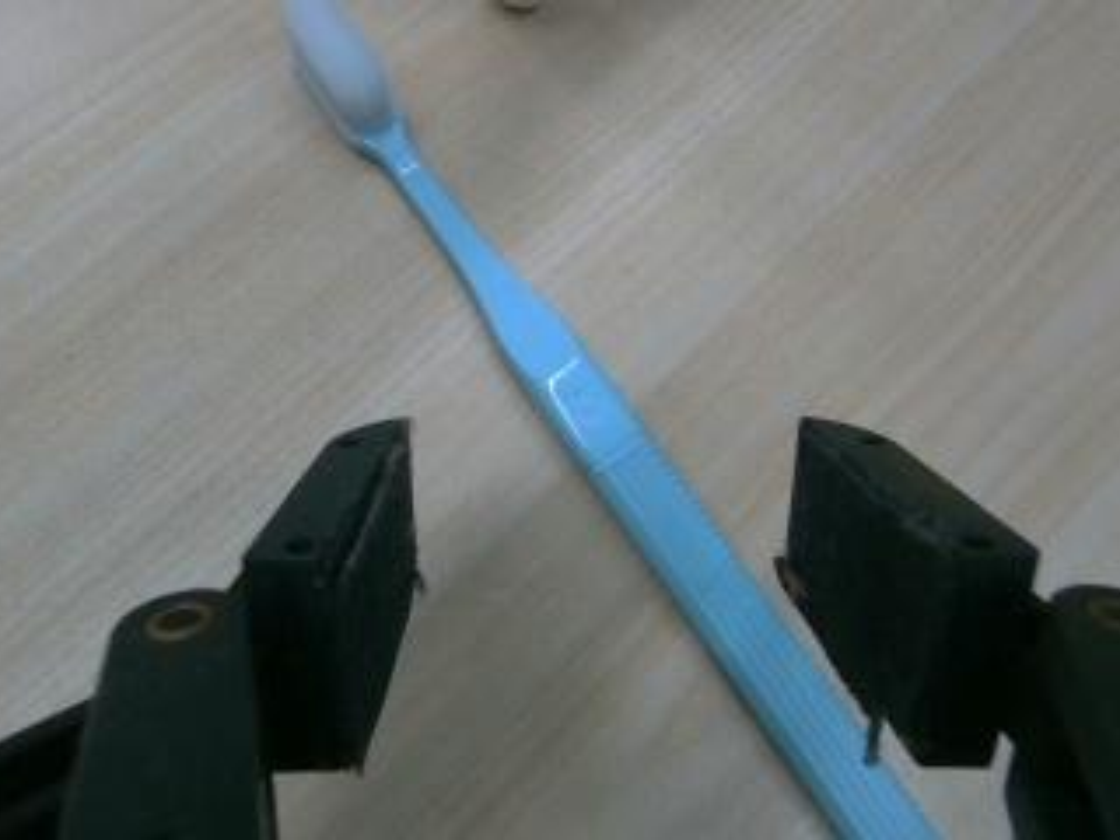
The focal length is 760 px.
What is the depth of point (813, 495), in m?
0.094
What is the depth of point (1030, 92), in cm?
15.5
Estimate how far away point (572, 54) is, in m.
0.152
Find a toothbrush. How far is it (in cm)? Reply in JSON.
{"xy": [810, 726], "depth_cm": 11.9}
